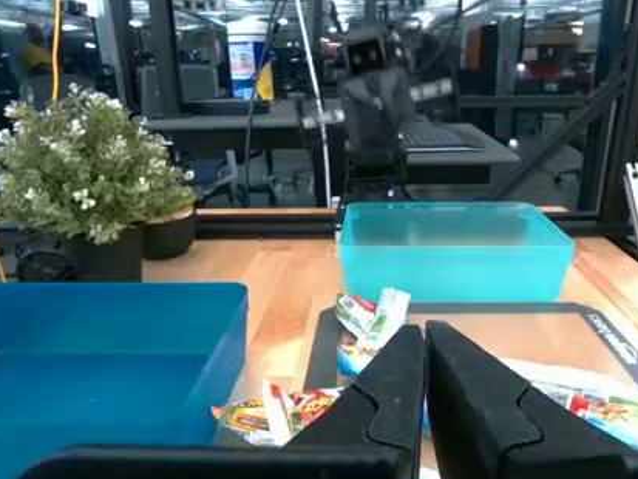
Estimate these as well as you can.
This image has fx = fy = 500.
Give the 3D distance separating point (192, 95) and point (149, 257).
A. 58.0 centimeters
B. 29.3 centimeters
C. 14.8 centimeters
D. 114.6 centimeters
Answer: A
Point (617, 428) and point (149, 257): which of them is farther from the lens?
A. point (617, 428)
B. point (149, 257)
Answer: B
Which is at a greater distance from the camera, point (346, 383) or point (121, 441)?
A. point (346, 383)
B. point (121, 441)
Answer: A
